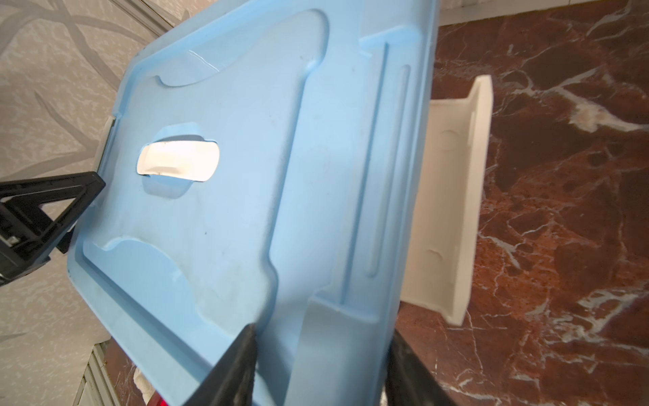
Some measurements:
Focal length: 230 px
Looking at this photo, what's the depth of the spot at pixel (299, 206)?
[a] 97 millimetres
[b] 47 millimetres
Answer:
[a] 97 millimetres
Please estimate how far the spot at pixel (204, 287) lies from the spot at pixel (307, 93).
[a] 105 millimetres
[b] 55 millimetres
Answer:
[a] 105 millimetres
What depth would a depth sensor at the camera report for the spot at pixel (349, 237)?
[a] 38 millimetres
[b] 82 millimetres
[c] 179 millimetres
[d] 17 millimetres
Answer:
[b] 82 millimetres
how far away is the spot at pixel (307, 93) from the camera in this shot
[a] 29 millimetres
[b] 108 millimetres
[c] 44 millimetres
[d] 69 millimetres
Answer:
[b] 108 millimetres
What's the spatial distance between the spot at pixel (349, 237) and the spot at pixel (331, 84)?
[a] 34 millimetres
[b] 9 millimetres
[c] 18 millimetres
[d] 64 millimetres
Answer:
[d] 64 millimetres
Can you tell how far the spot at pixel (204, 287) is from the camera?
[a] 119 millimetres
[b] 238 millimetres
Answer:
[a] 119 millimetres
